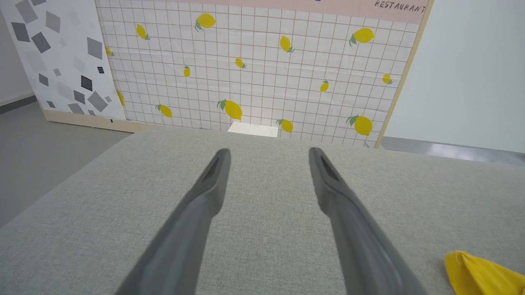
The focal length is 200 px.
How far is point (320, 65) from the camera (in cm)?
78.7
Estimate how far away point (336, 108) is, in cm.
86.2
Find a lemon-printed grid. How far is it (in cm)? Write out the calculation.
Position in the image: (272, 87)
Edges: (110, 57), (396, 85)
Apparent span = √((396 − 110)² + (85 − 57)²) = 287 px
Real span ≈ 122.9 cm
Depth = focal length × real span / apparent span = 200 × 122.9 / 287 = 85.6 cm
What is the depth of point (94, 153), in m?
0.92
